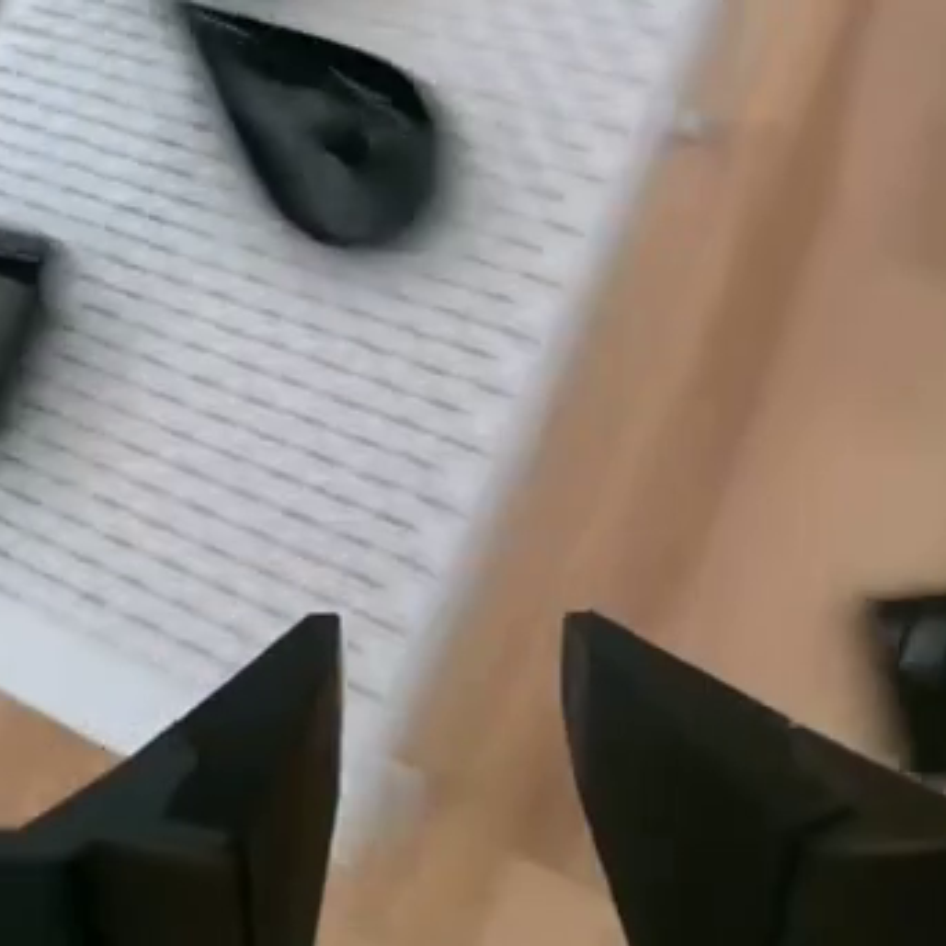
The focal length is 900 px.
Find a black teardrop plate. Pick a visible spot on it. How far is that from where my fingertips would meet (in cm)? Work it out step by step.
Where the fingertips would meet: at (459, 660), depth ~ 11.0 cm
Black teardrop plate: at (329, 111), depth ~ 23.5 cm
Ahead = object depth - fingertip depth = 23.5 - 11.0 = 12.5 cm
Right of the fingertips ~ -2.3 cm
Down from the fingertips ~ -12.3 cm
Distance = sqrt(ahead**2 + right**2 + down**2) = sqrt(12.5**2 + (-2.3)**2 + (-12.3)**2) = 17.7 cm
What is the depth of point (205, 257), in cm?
24.6
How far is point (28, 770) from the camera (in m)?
0.35
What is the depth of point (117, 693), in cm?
21.4
